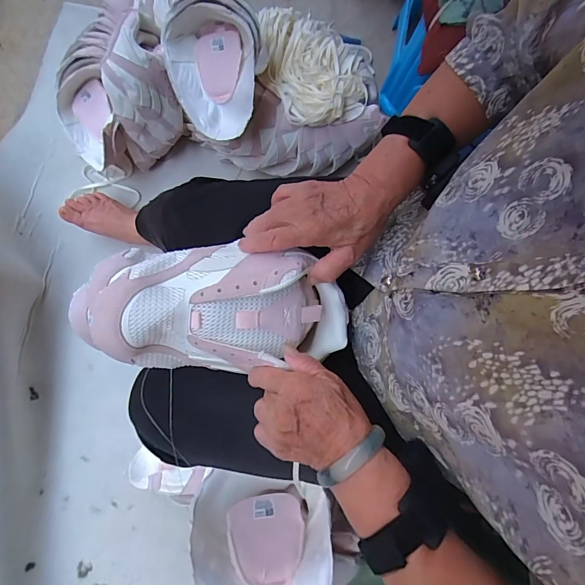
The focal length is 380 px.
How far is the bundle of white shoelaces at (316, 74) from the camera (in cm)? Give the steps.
Endpoints: (259, 74), (374, 74)
Actual span ≈ 22.8 cm
Span in the image = 374 - 259 = 115 px
Depth = focal length × actual span / span in the image = 380 × 22.8 / 115 = 75.3 cm
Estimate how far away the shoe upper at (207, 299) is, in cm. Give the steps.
Endpoints: (68, 307), (347, 307)
Actual span ≈ 27.2 cm
Span in the image = 347 - 68 = 279 px
Depth = focal length × actual span / span in the image = 380 × 27.2 / 279 = 37.0 cm
